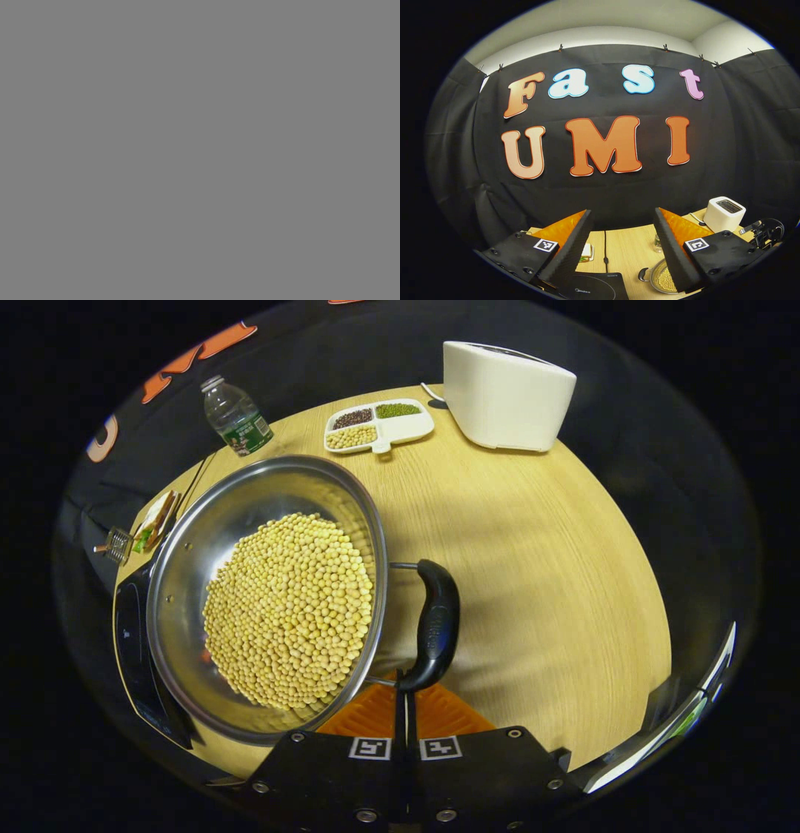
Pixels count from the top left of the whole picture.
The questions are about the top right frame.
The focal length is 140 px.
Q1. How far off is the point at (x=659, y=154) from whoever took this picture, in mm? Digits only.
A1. 664

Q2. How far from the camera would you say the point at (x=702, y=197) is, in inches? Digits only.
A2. 27.0

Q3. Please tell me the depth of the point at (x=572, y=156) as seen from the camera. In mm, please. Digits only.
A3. 694

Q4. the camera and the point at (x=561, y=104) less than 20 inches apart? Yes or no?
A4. No

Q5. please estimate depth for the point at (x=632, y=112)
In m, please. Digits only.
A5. 0.657

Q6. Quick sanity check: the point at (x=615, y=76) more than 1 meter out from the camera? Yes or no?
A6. No

